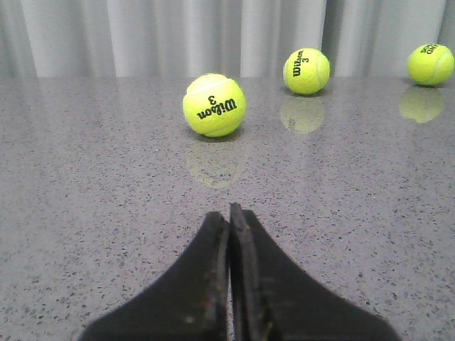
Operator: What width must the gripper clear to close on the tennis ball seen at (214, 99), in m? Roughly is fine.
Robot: About 0.06 m
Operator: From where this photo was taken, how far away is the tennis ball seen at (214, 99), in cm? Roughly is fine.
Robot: About 35 cm
